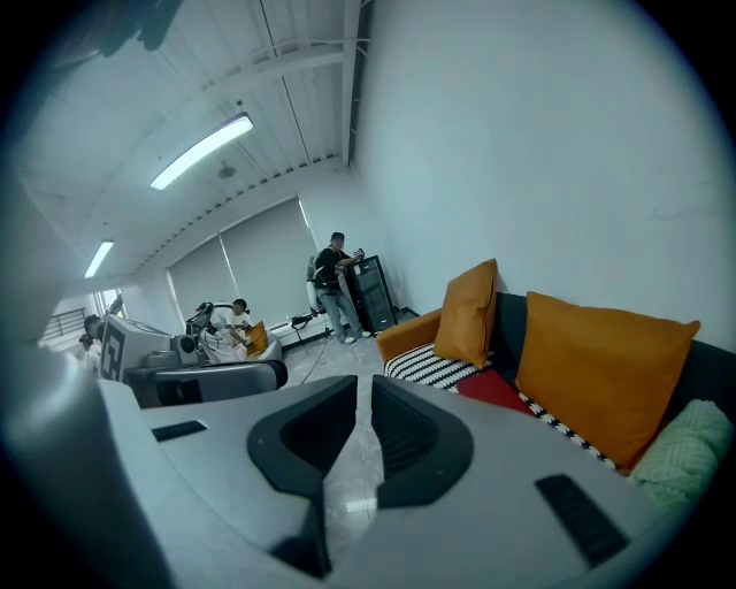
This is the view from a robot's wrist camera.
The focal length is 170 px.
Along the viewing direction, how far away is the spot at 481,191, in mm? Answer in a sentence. Measured from the camera, the spot at 481,191 is 657 millimetres away.
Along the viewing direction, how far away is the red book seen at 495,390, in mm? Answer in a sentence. Measured from the camera, the red book seen at 495,390 is 511 millimetres away.
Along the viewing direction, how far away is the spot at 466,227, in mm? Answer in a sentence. Measured from the camera, the spot at 466,227 is 854 millimetres away.
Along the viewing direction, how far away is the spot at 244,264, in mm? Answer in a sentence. Measured from the camera, the spot at 244,264 is 2435 millimetres away.
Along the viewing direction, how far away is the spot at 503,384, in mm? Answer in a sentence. Measured from the camera, the spot at 503,384 is 515 millimetres away.
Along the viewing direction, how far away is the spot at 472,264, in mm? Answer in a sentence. Measured from the camera, the spot at 472,264 is 919 millimetres away.
